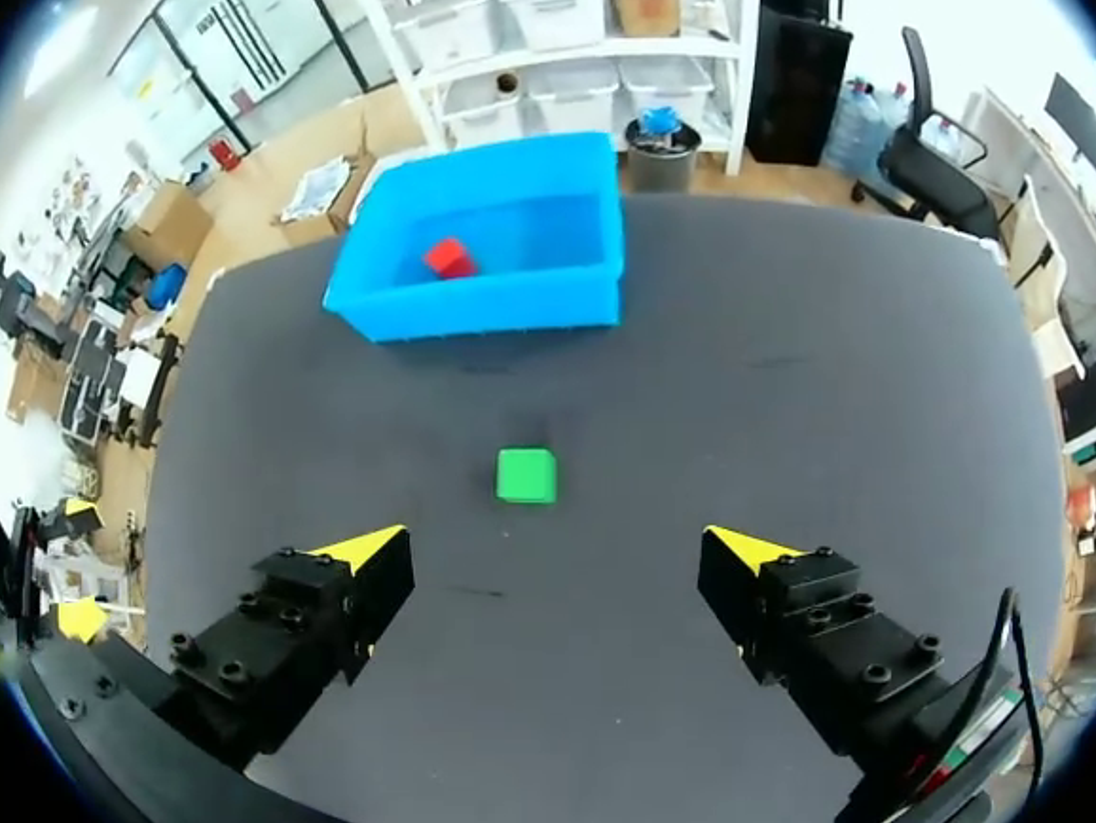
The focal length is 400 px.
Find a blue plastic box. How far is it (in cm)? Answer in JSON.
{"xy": [529, 205], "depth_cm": 35.1}
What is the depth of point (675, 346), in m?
0.28
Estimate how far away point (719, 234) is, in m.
0.31
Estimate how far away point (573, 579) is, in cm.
23.1
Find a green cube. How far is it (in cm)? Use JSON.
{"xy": [526, 467], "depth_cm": 23.3}
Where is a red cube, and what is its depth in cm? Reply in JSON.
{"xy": [450, 262], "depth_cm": 30.2}
